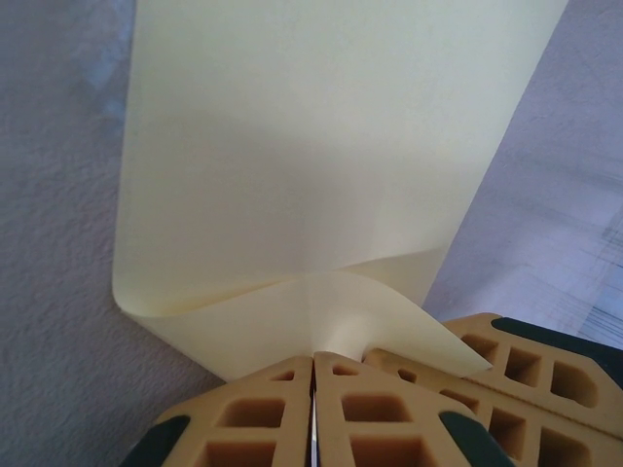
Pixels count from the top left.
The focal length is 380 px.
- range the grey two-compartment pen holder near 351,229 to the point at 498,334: not in view
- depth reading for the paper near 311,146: 0.07 metres
